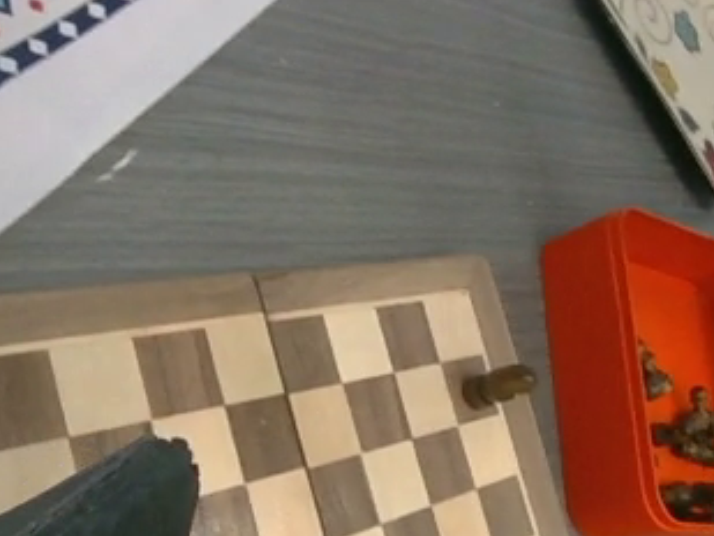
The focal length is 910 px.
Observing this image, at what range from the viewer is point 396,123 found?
495 millimetres

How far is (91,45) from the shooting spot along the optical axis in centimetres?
39.4

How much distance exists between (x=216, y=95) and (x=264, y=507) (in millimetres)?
189

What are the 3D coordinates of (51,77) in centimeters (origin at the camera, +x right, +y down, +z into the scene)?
(-11.7, -7.3, 37.7)

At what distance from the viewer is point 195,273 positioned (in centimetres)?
38.9

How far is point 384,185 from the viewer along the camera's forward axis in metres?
0.474

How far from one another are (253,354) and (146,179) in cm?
8.8

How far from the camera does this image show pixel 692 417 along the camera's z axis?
0.558 metres

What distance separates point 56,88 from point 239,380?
0.441 ft

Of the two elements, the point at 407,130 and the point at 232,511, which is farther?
the point at 407,130

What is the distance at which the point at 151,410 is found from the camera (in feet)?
1.083

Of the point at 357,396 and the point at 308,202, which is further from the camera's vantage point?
the point at 308,202

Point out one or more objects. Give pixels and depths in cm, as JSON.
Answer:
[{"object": "floral square plate", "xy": [687, 49], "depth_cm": 71.9}]

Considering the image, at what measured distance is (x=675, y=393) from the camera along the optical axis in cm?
57.2

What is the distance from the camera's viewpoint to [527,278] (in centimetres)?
52.1

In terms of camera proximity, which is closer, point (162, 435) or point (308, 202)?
point (162, 435)

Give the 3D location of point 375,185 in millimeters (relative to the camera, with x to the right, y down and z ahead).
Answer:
(10, -41, 470)

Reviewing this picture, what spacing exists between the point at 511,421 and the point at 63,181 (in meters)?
0.228
